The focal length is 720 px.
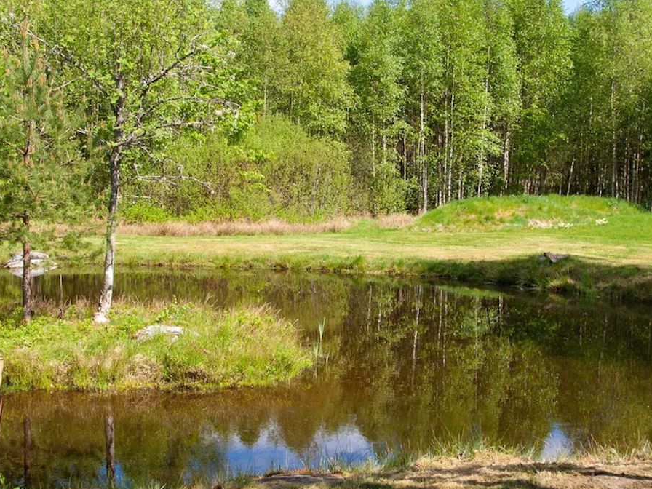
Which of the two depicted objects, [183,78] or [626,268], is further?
[626,268]

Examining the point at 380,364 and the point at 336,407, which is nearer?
the point at 336,407

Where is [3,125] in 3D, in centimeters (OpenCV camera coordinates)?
(-661, -243, 1490)

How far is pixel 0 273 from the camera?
27053mm

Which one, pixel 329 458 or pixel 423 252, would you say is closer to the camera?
pixel 329 458

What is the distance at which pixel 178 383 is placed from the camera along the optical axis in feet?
45.0

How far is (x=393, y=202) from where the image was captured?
45495 mm

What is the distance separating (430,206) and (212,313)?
3631 centimetres

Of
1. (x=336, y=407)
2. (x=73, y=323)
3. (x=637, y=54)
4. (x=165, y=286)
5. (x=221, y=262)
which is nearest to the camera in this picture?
(x=336, y=407)

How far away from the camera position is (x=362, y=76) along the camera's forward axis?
4810 centimetres

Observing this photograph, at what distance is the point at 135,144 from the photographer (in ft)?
53.5

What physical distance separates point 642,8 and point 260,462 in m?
48.2

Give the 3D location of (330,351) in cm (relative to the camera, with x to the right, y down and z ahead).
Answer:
(9, 250, 1680)

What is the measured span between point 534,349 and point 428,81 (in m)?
32.5

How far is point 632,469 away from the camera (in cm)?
761

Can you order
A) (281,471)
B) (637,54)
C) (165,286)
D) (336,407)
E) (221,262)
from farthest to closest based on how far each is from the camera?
(637,54), (221,262), (165,286), (336,407), (281,471)

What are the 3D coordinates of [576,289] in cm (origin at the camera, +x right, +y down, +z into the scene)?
(845, 154, 2422)

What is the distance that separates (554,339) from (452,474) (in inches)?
446

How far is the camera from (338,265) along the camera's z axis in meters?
29.1

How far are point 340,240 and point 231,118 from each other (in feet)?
64.2

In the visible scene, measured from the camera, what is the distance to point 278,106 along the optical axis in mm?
49330

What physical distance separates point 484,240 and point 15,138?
24365mm

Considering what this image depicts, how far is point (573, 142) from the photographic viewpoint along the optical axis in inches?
1945
